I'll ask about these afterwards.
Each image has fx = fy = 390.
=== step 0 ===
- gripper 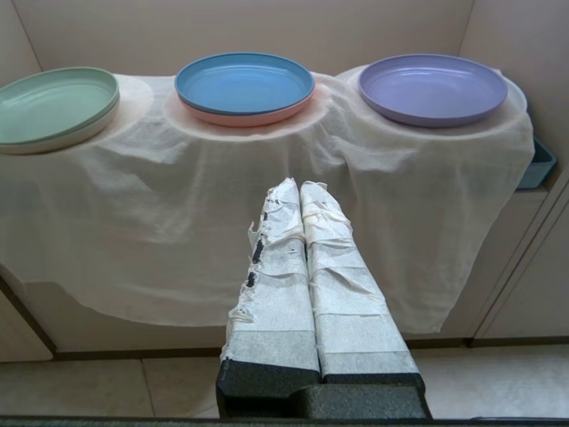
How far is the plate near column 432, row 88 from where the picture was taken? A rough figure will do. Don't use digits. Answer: Fifty-seven centimetres
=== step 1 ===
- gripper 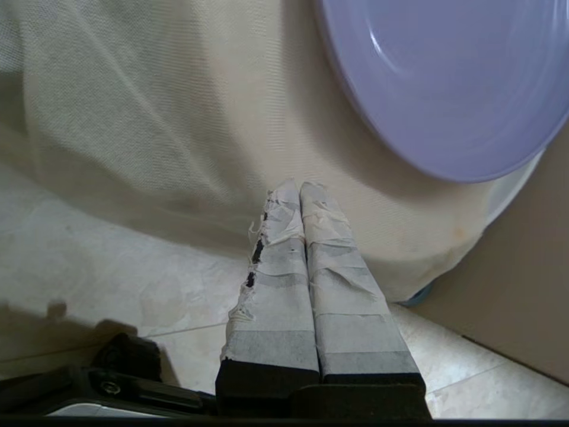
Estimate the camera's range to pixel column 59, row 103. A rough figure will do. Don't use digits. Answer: Thirteen centimetres
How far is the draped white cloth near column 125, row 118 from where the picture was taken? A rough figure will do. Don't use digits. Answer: Fourteen centimetres
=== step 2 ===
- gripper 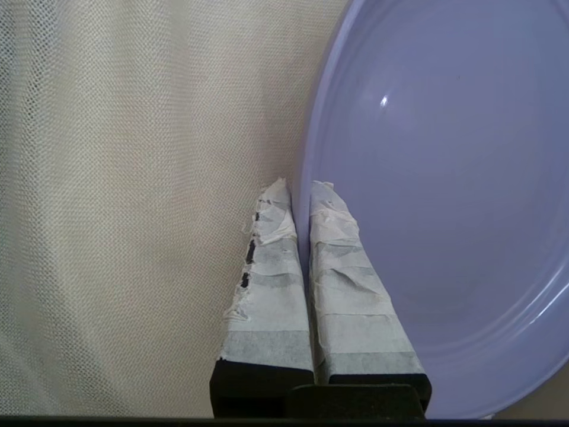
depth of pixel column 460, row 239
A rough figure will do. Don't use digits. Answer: Nineteen centimetres
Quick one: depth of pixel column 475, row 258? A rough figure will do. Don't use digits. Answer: Nineteen centimetres
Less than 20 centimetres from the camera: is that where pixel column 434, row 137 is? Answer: Yes
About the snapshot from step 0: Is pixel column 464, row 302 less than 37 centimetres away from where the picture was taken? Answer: No
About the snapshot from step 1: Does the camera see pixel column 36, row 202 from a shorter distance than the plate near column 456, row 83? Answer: No
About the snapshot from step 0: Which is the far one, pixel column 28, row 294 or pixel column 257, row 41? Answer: Pixel column 257, row 41
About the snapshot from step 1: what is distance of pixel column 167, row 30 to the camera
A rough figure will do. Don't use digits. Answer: Twelve centimetres
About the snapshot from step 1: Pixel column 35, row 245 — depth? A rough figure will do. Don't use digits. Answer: Fifty-three centimetres
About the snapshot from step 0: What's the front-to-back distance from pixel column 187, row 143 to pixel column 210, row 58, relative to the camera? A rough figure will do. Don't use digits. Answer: Eleven centimetres
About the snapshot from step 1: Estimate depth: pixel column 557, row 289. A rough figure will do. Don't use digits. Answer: Twenty-two centimetres
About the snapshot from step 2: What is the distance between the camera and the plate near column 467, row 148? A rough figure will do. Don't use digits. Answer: Seventeen centimetres
